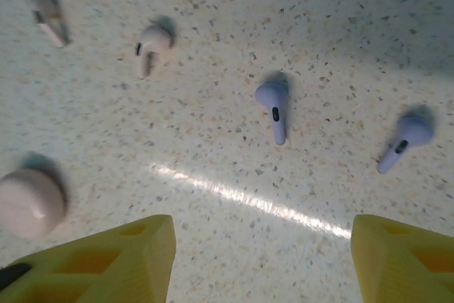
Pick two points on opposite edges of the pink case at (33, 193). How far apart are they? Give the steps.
True size ~ 4.8 cm
Edge pixels: (33, 169), (33, 238)
Apparent size = 238 - 169 = 69 px
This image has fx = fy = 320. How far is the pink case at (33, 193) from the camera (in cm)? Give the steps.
Depth = focal length * true size / apparent size = 320 * 4.8 / 69 = 22.3 cm
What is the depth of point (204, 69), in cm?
17.6
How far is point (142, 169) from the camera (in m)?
0.200
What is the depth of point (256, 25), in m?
0.164
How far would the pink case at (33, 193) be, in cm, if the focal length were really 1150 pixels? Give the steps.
Depth = focal length * true size / apparent size = 1150 * 4.8 / 69 = 80.0 cm
